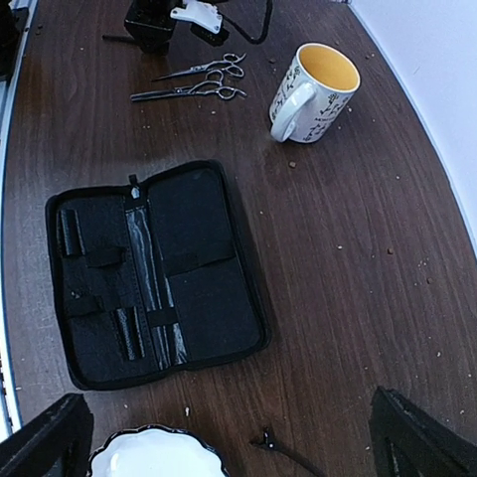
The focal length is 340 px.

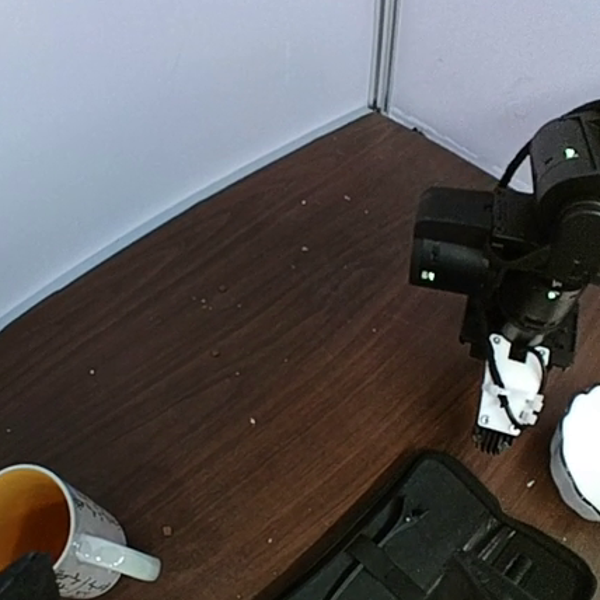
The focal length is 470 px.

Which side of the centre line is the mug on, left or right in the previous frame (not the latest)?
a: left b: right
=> b
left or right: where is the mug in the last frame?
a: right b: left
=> b
